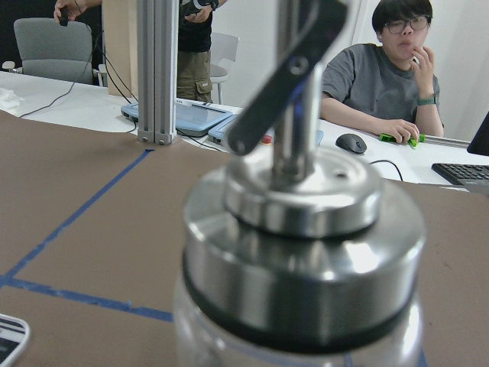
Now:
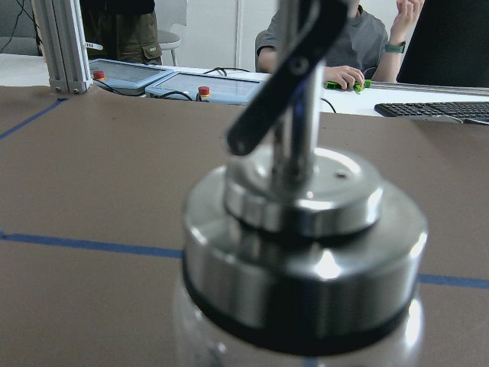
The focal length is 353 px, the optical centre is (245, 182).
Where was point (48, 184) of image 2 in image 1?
[160, 251]
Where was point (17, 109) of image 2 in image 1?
[110, 159]
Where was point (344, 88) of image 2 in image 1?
[399, 141]
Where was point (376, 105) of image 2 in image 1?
[433, 165]
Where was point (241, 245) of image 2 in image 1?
moved
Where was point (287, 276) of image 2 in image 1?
moved
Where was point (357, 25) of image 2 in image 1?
[409, 78]
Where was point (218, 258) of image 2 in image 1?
moved
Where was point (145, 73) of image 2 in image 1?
[206, 114]
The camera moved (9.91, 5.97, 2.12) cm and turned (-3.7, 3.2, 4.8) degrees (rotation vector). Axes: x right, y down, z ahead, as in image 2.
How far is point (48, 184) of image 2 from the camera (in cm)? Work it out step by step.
In image 1: (160, 251)
Lens distortion: small
With the camera's turn undone = (160, 251) rotated by (3.7, -3.2, -4.8) degrees = (145, 236)
Shift in x = 145 - 48 = 97 px
Pixels from centre = 145 - 245 = -100 px
Depth = (focal length × move right - pixels from centre × move ahead) / shift = (353 × 9.91 - (-100) × 2.12) / 97 = (3498.23 - (-212)) / 97 = 3710.23 / 97 = 38.2 cm
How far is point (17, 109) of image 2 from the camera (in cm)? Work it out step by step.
In image 1: (110, 159)
Lens distortion: small
With the camera's turn undone = (110, 159) rotated by (3.7, -3.2, -4.8) degrees = (84, 148)
Shift in x = 84 - 17 = 67 px
Pixels from centre = 84 - 245 = -161 px
Depth = (focal length × move right - pixels from centre × move ahead) / shift = (353 × 9.91 - (-161) × 2.12) / 67 = (3498.23 - (-341.32)) / 67 = 3839.55 / 67 = 57.3 cm
